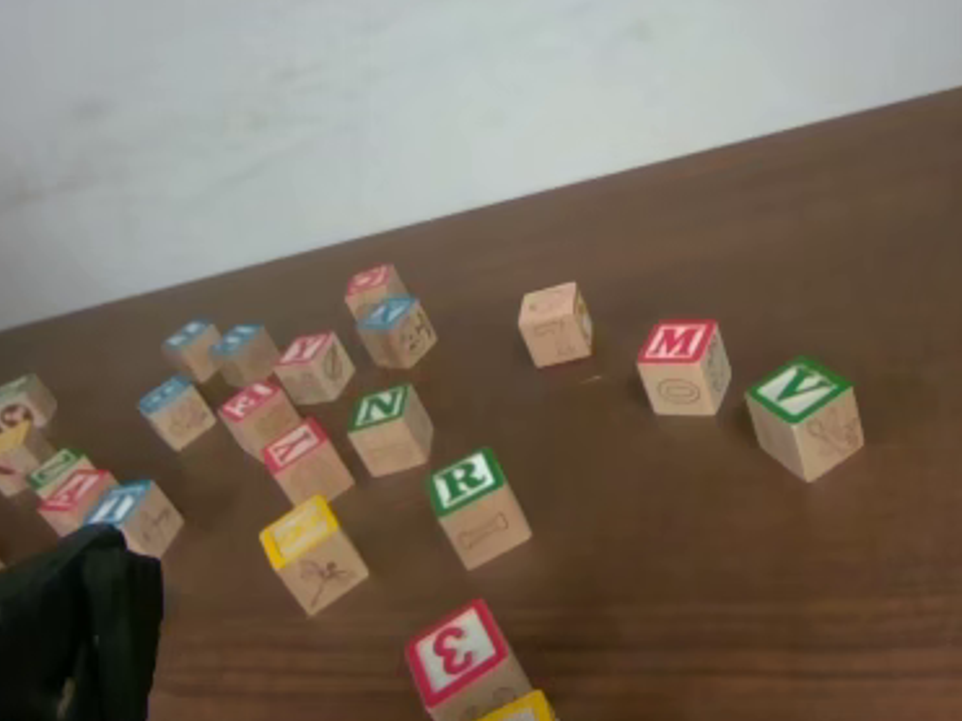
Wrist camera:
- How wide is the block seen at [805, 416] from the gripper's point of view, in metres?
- 0.042 m
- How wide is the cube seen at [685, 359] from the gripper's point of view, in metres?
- 0.039 m
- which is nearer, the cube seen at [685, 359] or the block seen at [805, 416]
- the block
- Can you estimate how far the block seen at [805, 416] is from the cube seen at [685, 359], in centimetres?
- 6.7 cm
